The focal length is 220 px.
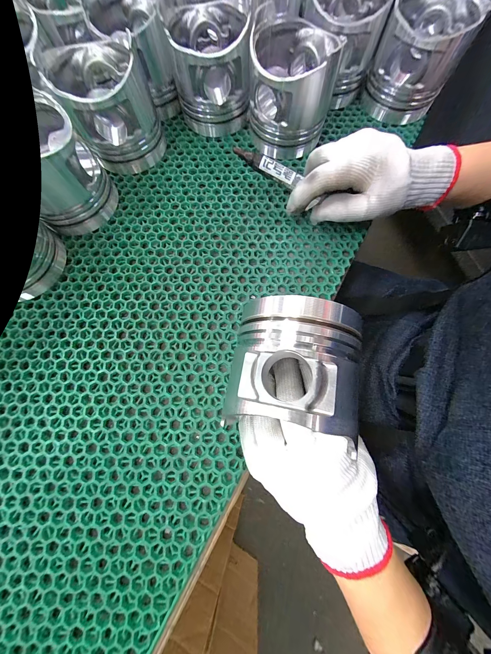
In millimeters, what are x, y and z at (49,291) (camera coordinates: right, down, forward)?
(-207, -38, 237)

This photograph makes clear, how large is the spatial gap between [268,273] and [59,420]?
245mm

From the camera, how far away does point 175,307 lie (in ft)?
0.777

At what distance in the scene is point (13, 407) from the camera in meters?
0.208

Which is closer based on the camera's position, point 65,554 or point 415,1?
point 65,554

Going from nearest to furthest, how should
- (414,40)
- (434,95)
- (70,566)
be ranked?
1. (70,566)
2. (414,40)
3. (434,95)

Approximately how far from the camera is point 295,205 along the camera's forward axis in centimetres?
23.1

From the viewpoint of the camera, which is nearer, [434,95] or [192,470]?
[192,470]

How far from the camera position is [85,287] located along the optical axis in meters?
0.239

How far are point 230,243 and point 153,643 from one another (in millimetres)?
342

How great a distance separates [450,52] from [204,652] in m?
0.902

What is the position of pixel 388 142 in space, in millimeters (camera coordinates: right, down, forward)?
(135, -175, 212)

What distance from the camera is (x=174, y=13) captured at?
23.2cm

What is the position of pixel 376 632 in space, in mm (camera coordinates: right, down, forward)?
(93, 216, 159)

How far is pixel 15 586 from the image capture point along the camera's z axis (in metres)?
0.175

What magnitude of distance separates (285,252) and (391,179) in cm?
11.0

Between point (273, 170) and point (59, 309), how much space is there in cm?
26.1

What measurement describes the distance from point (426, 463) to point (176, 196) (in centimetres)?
35.8

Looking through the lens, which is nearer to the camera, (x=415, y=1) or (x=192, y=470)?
(x=192, y=470)

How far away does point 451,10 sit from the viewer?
0.790 ft

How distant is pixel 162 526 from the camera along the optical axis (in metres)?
0.183

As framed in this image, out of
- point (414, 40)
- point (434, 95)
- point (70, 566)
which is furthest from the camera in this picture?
point (434, 95)

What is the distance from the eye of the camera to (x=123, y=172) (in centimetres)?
27.5
